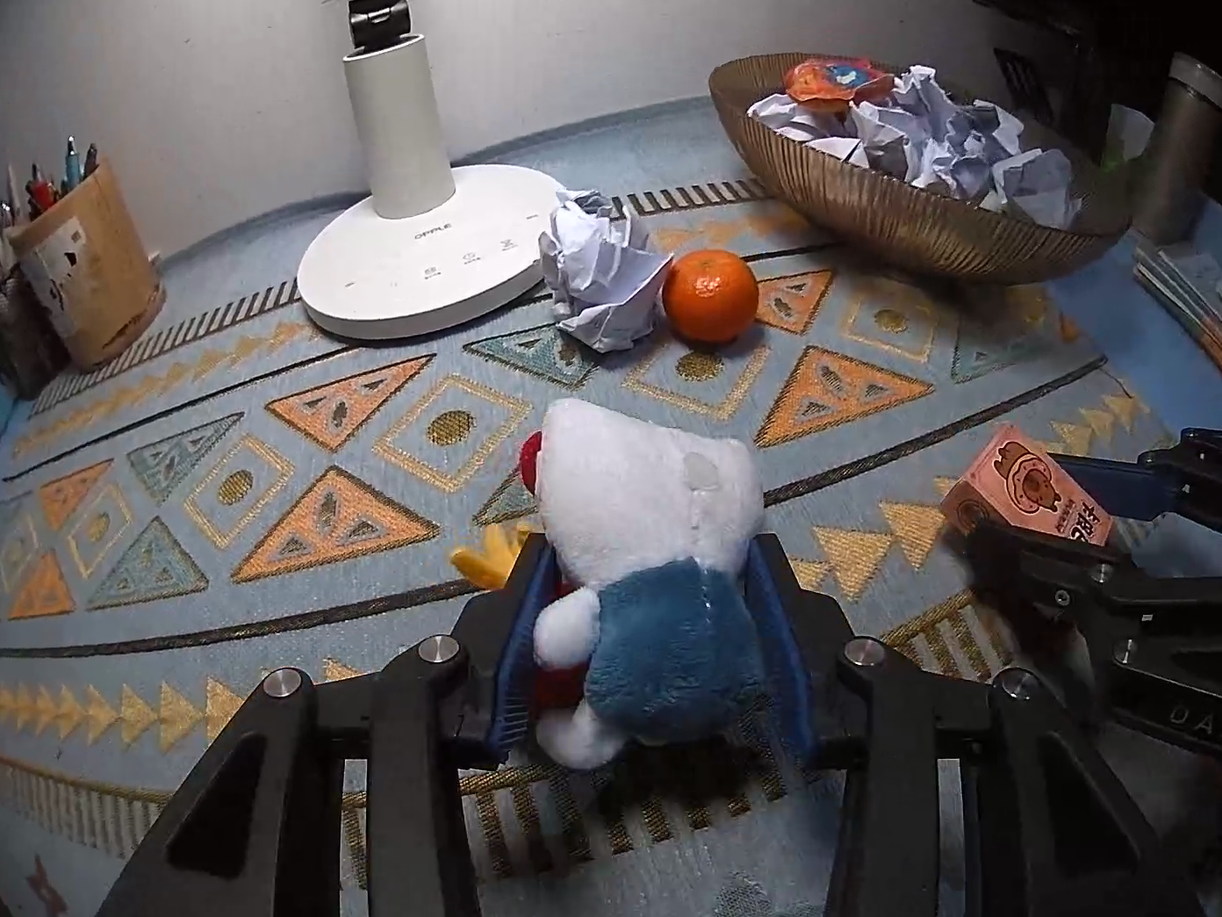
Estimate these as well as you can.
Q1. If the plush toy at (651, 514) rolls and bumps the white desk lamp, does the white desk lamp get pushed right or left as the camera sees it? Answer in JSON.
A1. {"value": "left"}

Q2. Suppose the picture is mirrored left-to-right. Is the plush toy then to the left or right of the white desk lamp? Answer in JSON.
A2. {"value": "left"}

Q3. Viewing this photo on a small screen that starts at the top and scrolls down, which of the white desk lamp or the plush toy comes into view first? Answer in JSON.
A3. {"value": "the white desk lamp"}

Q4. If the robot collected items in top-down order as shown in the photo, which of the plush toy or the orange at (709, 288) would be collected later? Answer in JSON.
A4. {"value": "the plush toy"}

